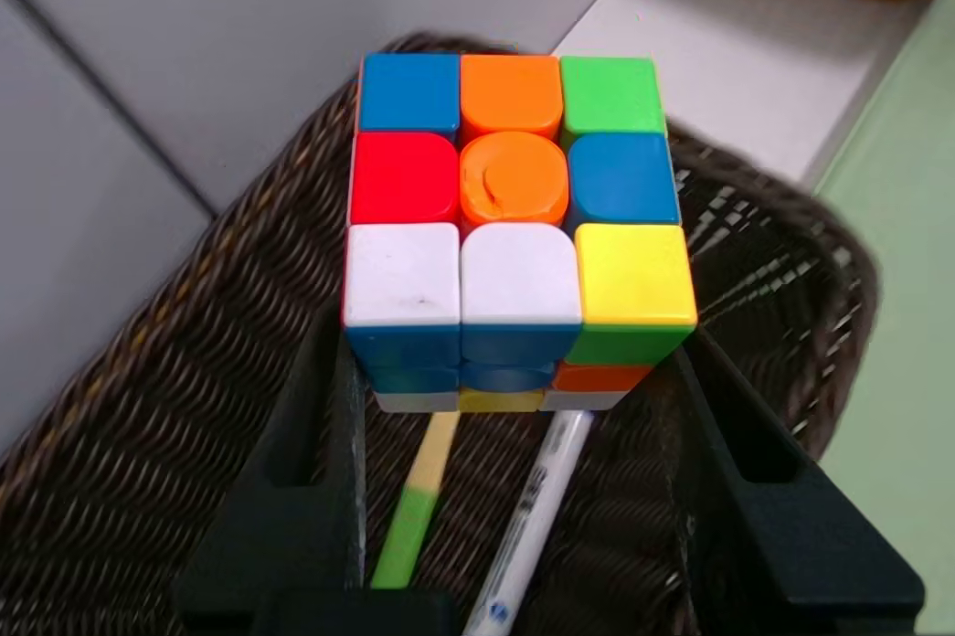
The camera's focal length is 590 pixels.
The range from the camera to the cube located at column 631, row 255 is 10cm.
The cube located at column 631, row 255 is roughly 2cm across.
